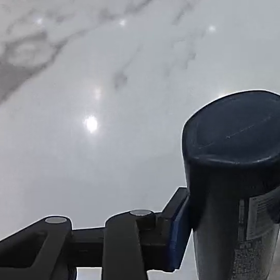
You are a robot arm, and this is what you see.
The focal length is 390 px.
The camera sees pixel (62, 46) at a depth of 16.2in.
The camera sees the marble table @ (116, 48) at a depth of 15.9in.
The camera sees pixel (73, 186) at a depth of 12.1in.
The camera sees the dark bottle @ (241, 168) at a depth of 4.1in.
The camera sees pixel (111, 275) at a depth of 3.1in.
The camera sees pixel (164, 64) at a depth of 15.3in.
